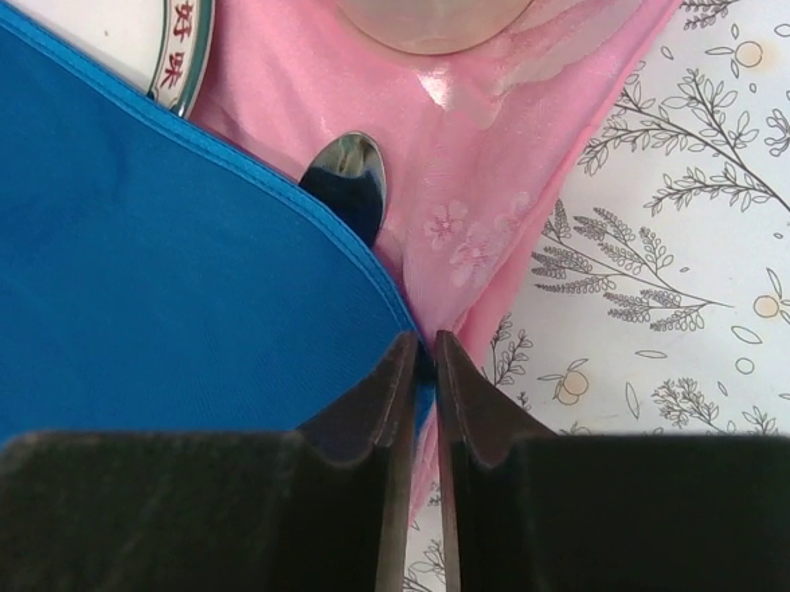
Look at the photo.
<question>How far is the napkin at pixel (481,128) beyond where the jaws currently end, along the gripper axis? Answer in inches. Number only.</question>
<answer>3</answer>
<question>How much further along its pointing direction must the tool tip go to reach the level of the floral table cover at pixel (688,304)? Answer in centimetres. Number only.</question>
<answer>3</answer>
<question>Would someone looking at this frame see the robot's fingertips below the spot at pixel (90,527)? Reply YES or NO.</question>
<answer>NO.</answer>
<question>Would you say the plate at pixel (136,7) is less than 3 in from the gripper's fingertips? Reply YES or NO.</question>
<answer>NO.</answer>
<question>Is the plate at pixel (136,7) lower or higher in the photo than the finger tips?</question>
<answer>Higher.</answer>
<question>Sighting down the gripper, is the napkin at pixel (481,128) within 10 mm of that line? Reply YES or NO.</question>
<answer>NO.</answer>
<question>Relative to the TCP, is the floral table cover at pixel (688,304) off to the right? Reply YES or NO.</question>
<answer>YES.</answer>
